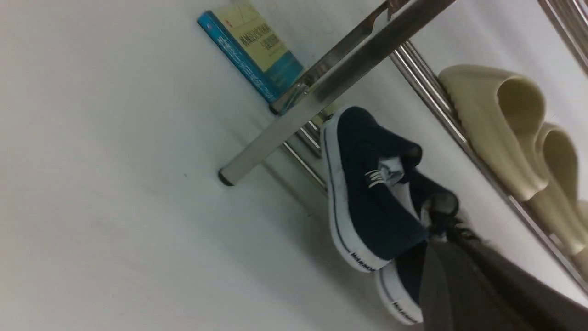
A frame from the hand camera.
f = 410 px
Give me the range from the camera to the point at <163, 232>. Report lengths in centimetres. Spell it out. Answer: Thirty-six centimetres.
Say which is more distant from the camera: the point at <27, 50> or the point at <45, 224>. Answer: The point at <27, 50>.
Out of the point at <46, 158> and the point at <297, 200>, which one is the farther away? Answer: The point at <297, 200>.
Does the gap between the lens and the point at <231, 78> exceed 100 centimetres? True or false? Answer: False.
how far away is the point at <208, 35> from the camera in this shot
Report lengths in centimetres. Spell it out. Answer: Sixty-two centimetres.
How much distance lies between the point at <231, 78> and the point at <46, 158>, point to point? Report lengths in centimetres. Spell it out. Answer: Thirty-two centimetres.
